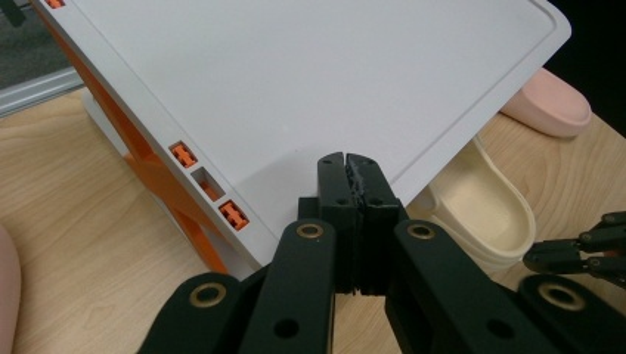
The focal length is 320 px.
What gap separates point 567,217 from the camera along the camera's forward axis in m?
0.355

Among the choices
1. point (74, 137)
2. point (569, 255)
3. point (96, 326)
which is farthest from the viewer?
point (74, 137)

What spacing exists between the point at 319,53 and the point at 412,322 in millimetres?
113

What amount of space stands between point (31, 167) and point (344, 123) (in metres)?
0.273

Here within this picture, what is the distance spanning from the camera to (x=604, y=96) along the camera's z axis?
528 millimetres

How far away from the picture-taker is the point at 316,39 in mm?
145

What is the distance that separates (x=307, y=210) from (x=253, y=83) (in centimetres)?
6.4

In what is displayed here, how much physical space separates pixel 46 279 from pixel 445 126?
278 millimetres

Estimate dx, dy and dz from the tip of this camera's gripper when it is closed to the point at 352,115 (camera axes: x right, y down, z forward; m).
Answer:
(0.006, -0.027, 0.018)

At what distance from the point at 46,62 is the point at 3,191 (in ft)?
3.466

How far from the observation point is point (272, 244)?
0.293 feet

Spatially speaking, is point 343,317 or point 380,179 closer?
point 380,179

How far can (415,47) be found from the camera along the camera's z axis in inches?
6.20

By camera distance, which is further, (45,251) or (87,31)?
(45,251)

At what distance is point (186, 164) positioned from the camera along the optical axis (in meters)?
0.105

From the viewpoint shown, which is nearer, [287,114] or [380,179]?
[380,179]

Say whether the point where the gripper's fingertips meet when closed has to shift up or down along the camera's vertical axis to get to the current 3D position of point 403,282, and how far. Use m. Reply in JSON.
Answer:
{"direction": "down", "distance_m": 0.022}

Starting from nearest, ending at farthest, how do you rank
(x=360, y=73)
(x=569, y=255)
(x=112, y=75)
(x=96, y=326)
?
1. (x=112, y=75)
2. (x=360, y=73)
3. (x=96, y=326)
4. (x=569, y=255)

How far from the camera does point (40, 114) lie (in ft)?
0.915

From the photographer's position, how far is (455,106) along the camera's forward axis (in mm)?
145

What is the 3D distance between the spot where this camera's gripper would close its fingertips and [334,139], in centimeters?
1.6

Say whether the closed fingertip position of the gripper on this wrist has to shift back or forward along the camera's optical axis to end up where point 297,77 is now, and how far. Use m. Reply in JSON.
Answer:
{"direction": "forward", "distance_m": 0.021}

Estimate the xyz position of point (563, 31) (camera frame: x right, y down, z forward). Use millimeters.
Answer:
(154, -90, 196)

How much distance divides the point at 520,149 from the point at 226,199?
0.403 meters

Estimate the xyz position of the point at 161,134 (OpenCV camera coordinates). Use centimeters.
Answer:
(-5.1, -1.4, 10.7)

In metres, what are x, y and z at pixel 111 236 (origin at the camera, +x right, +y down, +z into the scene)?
(-0.156, 0.046, 0.247)

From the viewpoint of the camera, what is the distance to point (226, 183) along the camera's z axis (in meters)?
0.104
